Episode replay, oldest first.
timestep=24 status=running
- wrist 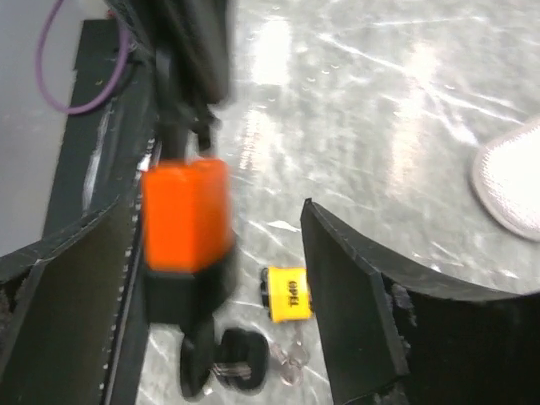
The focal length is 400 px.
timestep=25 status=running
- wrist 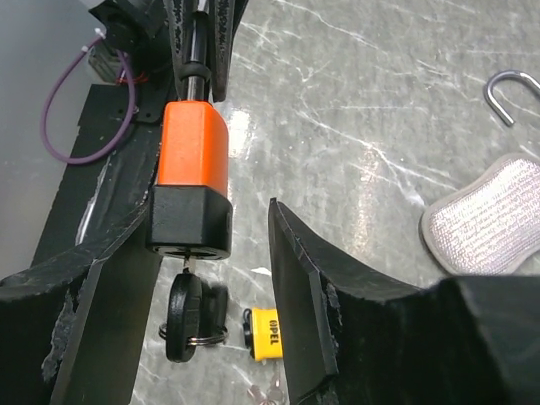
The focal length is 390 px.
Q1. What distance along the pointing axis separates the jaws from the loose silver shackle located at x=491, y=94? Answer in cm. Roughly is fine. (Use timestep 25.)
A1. 27 centimetres.

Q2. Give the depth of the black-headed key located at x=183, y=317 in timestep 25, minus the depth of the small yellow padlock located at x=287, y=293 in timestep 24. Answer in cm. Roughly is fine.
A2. -25 centimetres.

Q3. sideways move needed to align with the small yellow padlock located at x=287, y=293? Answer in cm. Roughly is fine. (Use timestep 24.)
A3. 6 centimetres right.

